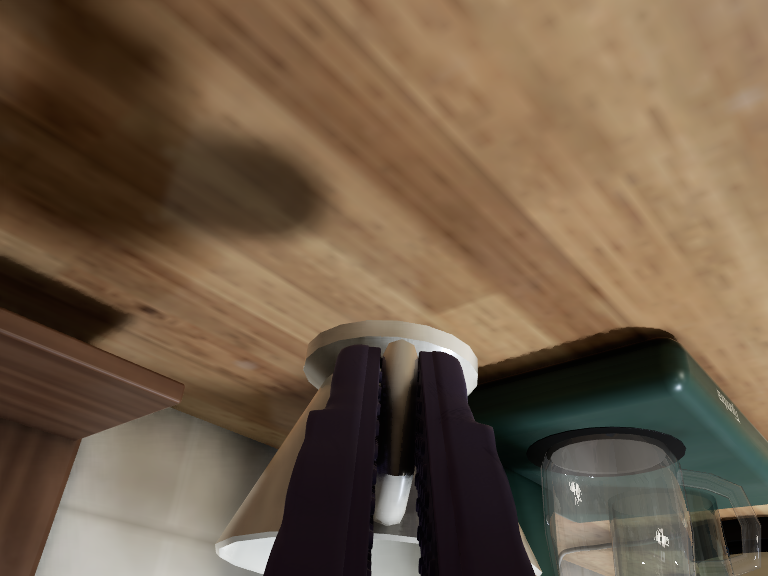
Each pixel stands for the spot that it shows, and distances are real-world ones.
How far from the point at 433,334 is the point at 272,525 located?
7.8 cm

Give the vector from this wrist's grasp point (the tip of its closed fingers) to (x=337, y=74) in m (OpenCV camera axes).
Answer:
(-0.020, -0.097, 0.045)

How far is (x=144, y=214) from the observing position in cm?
28.3

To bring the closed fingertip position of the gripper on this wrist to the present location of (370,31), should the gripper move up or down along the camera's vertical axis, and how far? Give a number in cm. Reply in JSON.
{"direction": "up", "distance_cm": 10.6}

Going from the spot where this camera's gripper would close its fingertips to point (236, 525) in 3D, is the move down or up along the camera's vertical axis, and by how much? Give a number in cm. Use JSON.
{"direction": "down", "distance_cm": 4.2}

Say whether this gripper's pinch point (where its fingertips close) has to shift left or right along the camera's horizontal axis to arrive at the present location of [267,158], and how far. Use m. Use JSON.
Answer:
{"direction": "left", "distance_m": 0.050}

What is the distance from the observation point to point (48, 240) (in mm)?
306

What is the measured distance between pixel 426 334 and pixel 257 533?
0.260 ft

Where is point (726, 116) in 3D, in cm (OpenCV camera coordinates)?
(12.0, -6.0, 21.5)

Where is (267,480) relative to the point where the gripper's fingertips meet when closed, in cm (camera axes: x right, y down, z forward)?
(-3.7, 3.2, 1.2)

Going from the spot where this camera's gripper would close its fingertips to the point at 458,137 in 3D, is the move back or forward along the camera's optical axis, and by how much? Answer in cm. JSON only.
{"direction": "forward", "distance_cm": 6.5}

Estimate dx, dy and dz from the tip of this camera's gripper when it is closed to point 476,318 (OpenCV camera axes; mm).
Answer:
(48, -7, 174)

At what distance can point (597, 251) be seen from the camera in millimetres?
283

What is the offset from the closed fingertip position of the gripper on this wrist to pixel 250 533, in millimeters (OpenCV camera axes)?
(-39, 40, -5)

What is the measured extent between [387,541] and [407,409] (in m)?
0.111

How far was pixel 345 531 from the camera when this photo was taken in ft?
0.304

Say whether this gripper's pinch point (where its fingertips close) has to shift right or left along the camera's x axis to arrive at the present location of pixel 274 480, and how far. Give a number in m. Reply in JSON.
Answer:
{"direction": "left", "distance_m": 0.035}

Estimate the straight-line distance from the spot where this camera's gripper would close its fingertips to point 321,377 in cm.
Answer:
5.8

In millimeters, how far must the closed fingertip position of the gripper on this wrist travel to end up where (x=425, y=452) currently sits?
46

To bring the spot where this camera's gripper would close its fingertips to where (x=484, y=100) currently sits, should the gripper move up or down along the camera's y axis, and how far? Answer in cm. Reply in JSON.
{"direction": "up", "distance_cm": 9.0}
